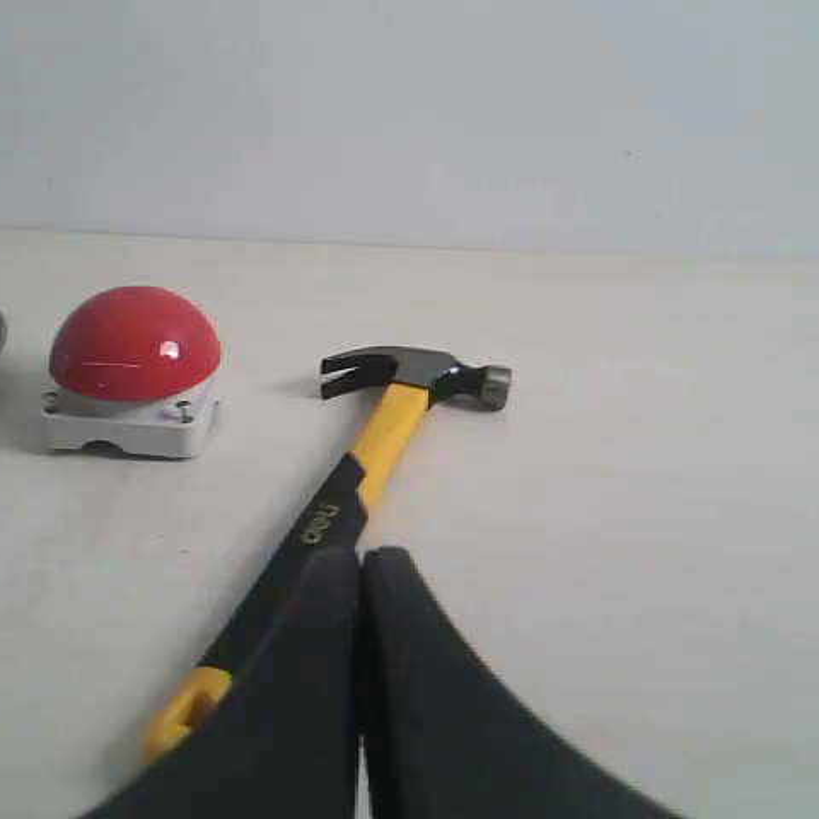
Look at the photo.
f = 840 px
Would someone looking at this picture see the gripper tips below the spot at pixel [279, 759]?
no
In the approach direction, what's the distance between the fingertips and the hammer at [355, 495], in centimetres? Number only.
24.7
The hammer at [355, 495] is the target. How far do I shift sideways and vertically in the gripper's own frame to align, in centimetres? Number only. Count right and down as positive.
0.3, 11.5
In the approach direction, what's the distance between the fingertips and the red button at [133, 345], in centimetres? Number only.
30.2
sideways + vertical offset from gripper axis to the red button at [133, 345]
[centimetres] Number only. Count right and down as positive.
-10.8, 5.9
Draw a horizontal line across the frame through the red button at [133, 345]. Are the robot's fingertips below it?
yes
